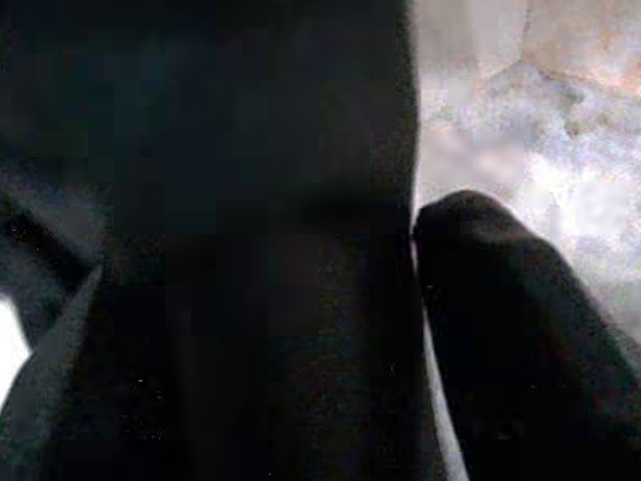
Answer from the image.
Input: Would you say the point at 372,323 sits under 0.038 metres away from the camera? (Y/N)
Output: N
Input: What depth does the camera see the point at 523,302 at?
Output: 0.071 metres
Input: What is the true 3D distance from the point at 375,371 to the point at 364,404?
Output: 0.005 metres
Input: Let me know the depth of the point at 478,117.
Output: 0.895 metres
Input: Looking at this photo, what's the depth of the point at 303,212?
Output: 0.086 metres
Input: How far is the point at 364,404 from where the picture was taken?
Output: 0.088 metres
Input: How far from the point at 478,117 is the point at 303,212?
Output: 0.854 metres
